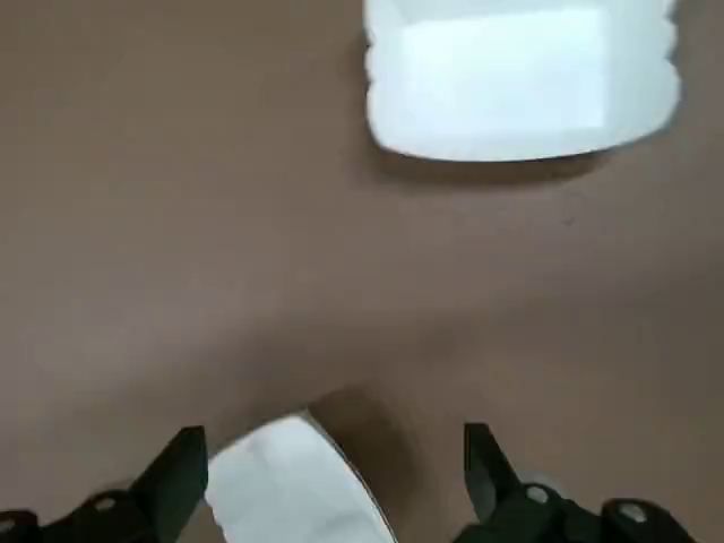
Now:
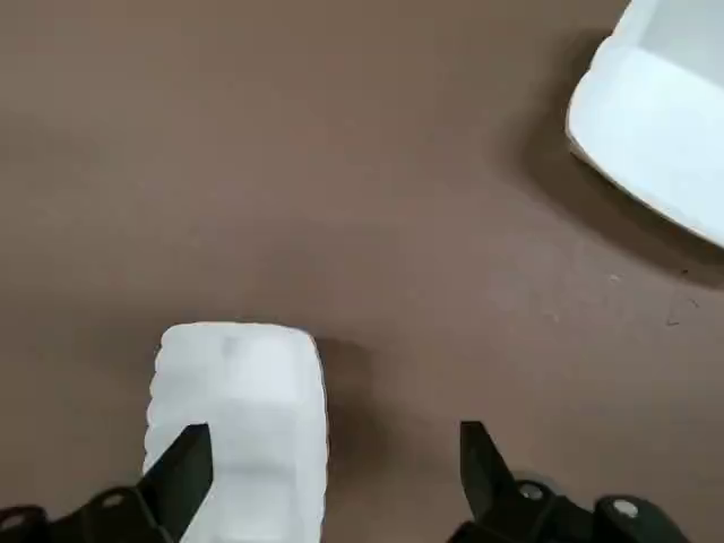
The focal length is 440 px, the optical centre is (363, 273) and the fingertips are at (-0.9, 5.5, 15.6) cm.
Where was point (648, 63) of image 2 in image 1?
[422, 32]
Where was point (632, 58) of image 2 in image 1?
[406, 37]
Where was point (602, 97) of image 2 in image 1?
[400, 94]
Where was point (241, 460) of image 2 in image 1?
[319, 525]
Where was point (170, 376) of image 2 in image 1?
[225, 499]
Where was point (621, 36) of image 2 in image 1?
[384, 28]
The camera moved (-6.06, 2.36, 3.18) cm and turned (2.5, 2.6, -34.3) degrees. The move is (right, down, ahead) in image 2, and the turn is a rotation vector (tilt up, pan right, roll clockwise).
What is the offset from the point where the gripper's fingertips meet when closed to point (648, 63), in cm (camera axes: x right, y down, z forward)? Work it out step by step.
In image 1: (422, 32)
Lens distortion: small
Corrected for the turn = (422, 32) rotated by (-2.5, -2.6, 34.3) degrees = (518, 124)
Parallax in x = 518 - 648 = -130 px
Pixels from centre = 518 - 363 = 155 px
Depth = (focal length · move right - pixels from centre · move ahead) / parallax = (440 · (-6.06) - 155 · 3.18) / (-130) = (-2666.4 - 492.9) / (-130) = -3159.3 / (-130) = 24.3 cm
Right of the camera ≈ 16.0 cm
Down from the camera ≈ -11.7 cm
From the fingertips = (right, down, depth) - fingertips = (16.0, -11.7, 24.3) - (-0.9, 5.5, 15.6) = (16.9, -17.2, 8.7) cm
Would the fingertips close on that exact spot? no
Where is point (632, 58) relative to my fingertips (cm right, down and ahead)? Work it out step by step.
In image 1: (406, 37)
Lens distortion: small
Corrected for the turn = (406, 37) rotated by (-2.5, -2.6, 34.3) degrees = (503, 119)
Parallax in x = 503 - 632 = -129 px
Pixels from centre = 503 - 363 = 140 px
Depth = (focal length · move right - pixels from centre · move ahead) / parallax = (440 · (-6.06) - 140 · 3.18) / (-129) = (-2666.4 - 445.2) / (-129) = -3111.6 / (-129) = 24.1 cm
Right of the camera ≈ 14.9 cm
Down from the camera ≈ -12.0 cm
From the fingertips = (right, down, depth) - fingertips = (14.9, -12.0, 24.1) - (-0.9, 5.5, 15.6) = (15.8, -17.5, 8.5) cm
Would the fingertips close on that exact spot? no
